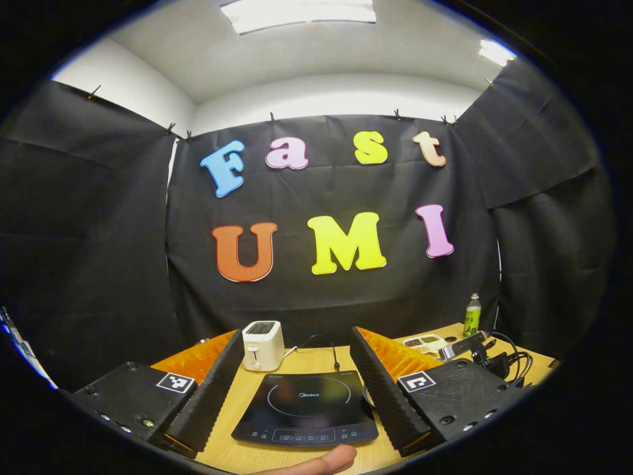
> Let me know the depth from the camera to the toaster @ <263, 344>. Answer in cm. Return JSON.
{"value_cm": 56.3}
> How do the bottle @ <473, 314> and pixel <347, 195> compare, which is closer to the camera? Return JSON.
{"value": "bottle @ <473, 314>"}
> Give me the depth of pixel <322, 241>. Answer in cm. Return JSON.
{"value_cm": 99.0}
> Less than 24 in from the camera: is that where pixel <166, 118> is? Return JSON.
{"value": false}
